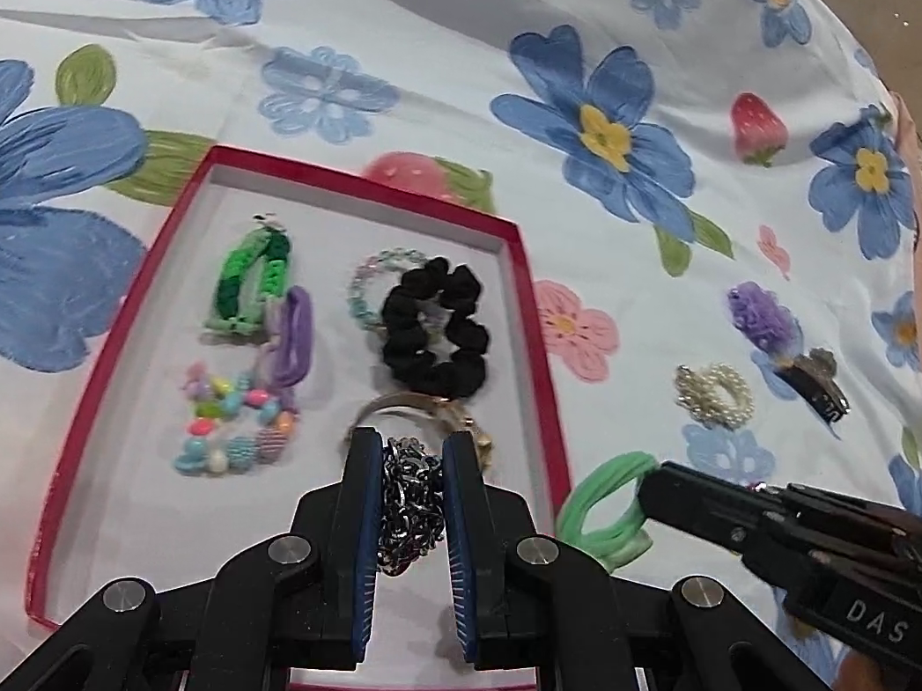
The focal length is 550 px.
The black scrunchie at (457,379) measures 5.4 centimetres across.
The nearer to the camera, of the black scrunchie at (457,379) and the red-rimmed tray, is the red-rimmed tray.
